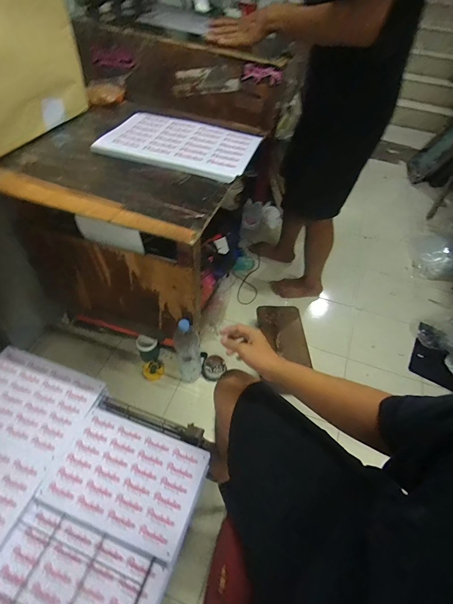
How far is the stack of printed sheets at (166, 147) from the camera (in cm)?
73.9
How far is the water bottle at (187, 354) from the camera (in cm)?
107.0
